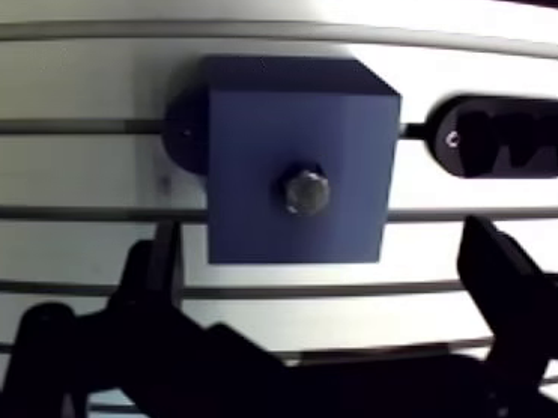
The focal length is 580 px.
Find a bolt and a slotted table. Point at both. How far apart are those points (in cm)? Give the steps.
Bolt: pixel (306, 191), depth ≈ 22.0 cm
Slotted table: pixel (69, 90), depth ≈ 28.1 cm
Gap in the image plane ≈ 11.8 cm
Depth gap = 28.1 - 22.0 = 6.1 cm
Distance = sqrt(gap in the image plane^2 + depth gap^2) = sqrt(11.8^2 + 6.1^2) = 13.3 cm
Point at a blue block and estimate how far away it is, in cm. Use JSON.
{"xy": [298, 161], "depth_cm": 22.3}
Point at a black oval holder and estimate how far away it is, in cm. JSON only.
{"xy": [504, 139], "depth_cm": 26.2}
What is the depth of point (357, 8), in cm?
26.9
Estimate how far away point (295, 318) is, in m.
0.34
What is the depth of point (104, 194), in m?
0.30
